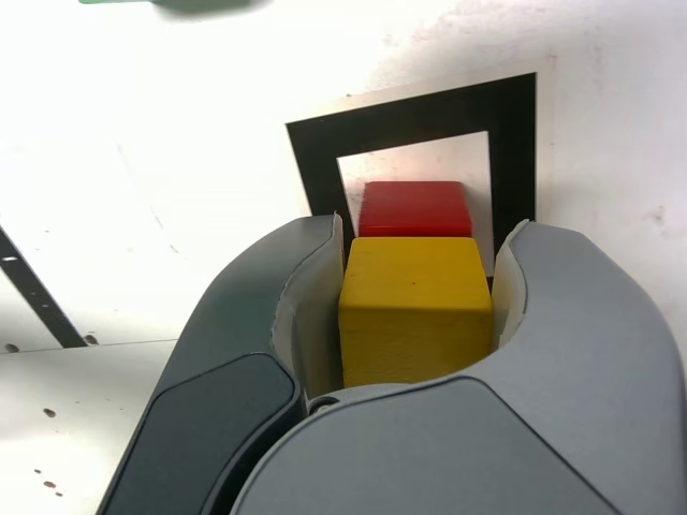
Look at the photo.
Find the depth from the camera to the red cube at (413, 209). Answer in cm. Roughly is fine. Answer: 15cm
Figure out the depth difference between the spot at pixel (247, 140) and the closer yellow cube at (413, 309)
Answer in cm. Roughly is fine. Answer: 7cm
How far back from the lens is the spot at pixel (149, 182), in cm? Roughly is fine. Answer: 20cm
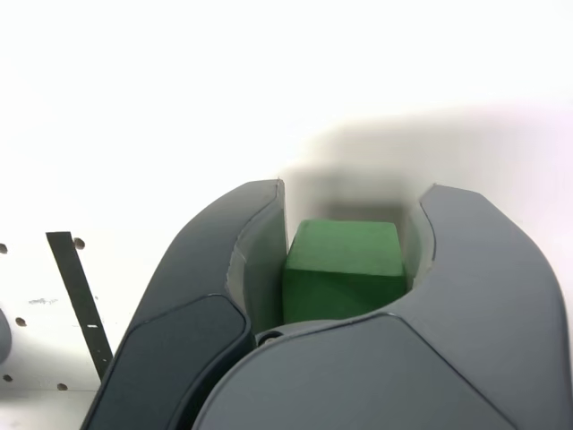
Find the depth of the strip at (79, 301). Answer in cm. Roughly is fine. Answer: 27cm
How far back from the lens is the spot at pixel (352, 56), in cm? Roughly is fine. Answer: 19cm
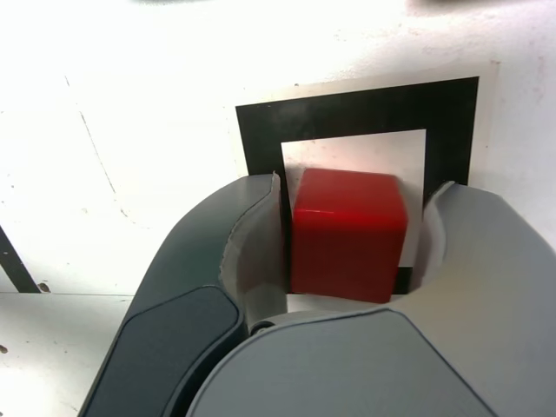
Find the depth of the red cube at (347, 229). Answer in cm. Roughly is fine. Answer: 12cm
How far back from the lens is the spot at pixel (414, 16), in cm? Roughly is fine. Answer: 12cm
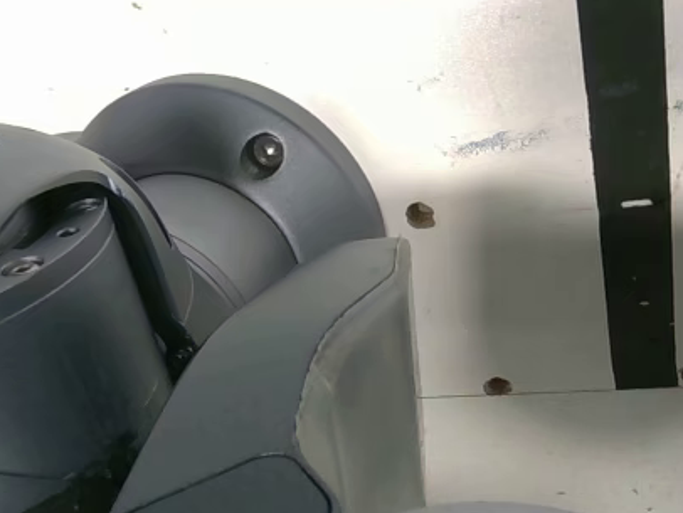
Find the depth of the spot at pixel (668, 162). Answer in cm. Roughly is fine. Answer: 17cm
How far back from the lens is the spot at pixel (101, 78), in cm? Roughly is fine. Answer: 21cm
